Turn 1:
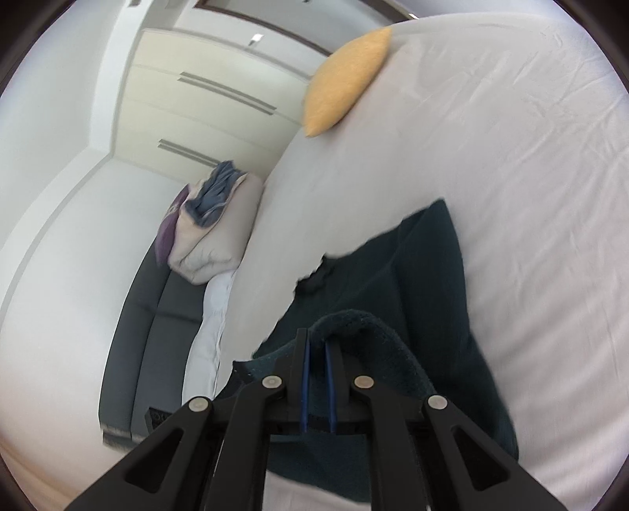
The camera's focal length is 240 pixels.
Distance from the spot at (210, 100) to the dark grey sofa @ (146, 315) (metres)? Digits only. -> 1.953
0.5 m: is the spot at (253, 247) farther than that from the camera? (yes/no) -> Yes.
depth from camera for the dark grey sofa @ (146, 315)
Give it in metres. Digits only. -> 1.311
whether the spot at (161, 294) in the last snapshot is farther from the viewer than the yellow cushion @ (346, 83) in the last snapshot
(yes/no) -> Yes.
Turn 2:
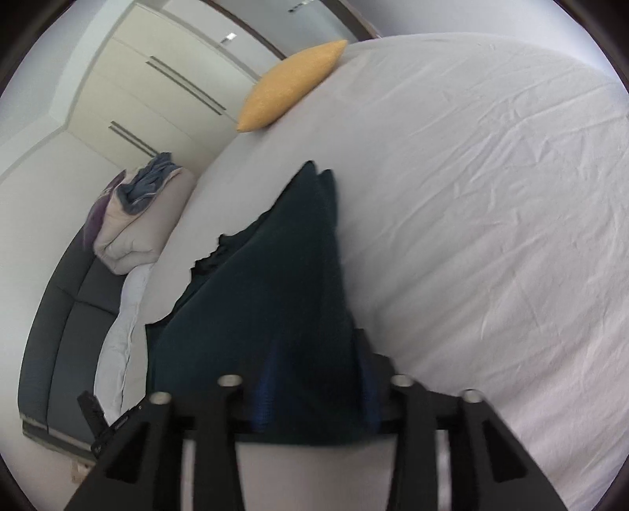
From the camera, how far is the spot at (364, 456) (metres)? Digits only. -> 0.094
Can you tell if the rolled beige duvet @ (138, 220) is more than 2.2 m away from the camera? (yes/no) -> No.
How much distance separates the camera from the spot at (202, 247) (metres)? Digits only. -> 0.504
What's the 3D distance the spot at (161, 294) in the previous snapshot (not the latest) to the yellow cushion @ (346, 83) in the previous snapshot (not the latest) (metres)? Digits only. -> 1.629
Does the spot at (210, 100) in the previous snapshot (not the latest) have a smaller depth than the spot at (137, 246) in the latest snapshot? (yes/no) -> No.
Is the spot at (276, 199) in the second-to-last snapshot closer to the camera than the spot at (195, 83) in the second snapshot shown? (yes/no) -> Yes.
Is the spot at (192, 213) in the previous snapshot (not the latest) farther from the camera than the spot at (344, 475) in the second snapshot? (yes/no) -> Yes.
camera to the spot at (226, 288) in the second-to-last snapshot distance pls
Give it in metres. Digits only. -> 1.271
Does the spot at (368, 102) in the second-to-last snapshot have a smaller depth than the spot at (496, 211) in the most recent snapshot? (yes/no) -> No.
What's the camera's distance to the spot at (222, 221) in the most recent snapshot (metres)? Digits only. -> 0.470
